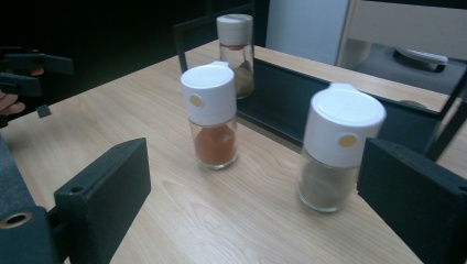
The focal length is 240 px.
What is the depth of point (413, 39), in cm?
133.2
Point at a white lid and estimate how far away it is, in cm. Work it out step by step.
Position in the image: (208, 81)
Edge pixels: (185, 99), (235, 89)
Size in the image = √((235 - 185)² + (99 - 89)²) = 51 px
Physical size ≈ 5.8 cm
Depth = focal length × physical size / size in the image = 240 × 5.8 / 51 = 27.3 cm
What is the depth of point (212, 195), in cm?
29.4
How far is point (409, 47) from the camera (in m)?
1.363
